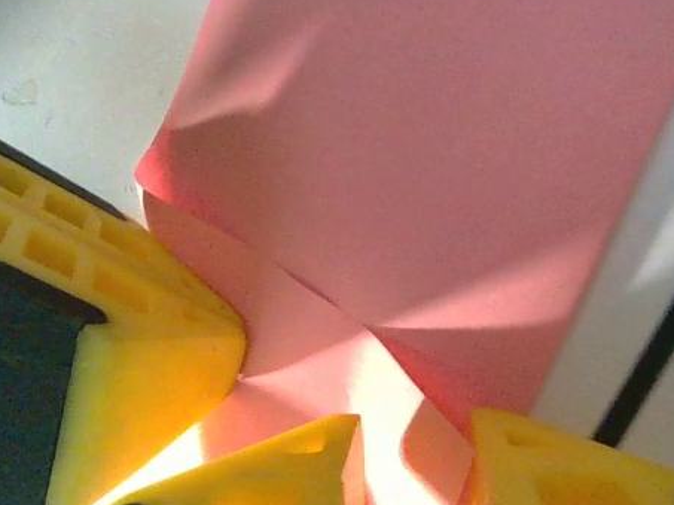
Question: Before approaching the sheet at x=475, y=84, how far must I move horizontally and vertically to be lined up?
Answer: Right by 1.1 cm; up by 4.9 cm

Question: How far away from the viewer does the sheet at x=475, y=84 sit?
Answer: 10.1 cm

